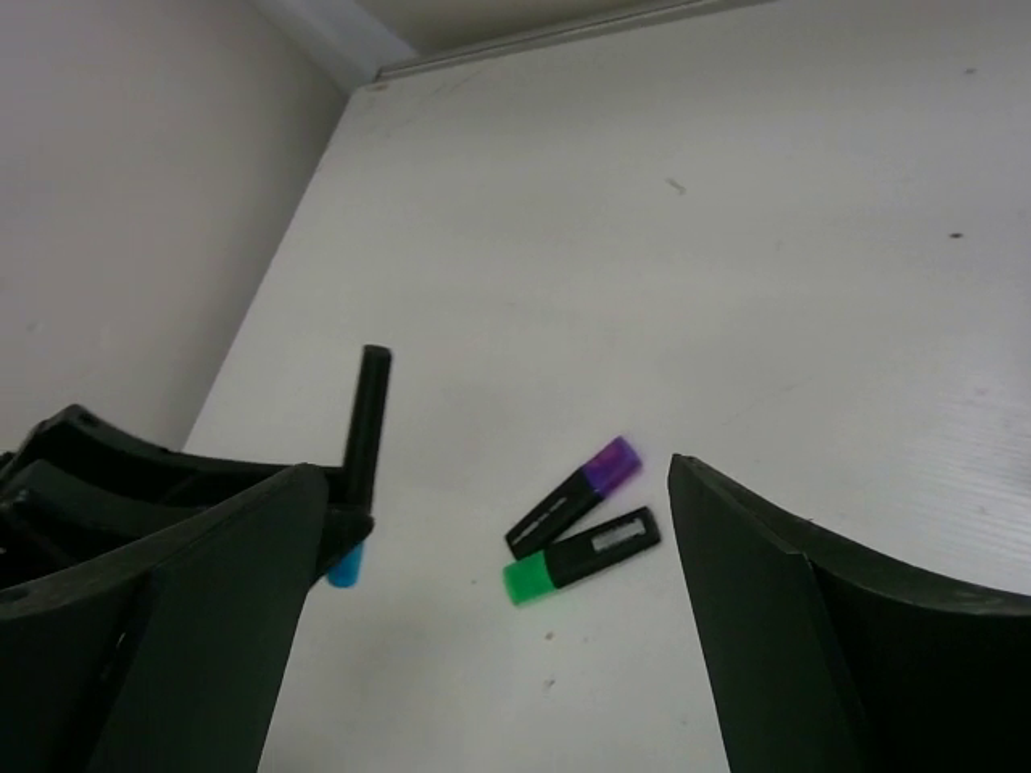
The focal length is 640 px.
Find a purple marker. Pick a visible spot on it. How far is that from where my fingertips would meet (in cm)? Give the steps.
Where the fingertips would meet: at (496, 473), depth ≈ 14.9 cm
Purple marker: at (588, 487), depth ≈ 39.9 cm
Ahead = object depth − fingertip depth = 39.9 − 14.9 = 25.0 cm
Right of the fingertips ≈ 4.9 cm
Down from the fingertips ≈ 4.1 cm
Distance = √(ahead² + right² + down²) = √(25.0² + 4.9² + 4.1²) = 25.8 cm
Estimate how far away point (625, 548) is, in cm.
37.4
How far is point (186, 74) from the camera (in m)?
0.723
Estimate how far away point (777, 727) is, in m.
0.090
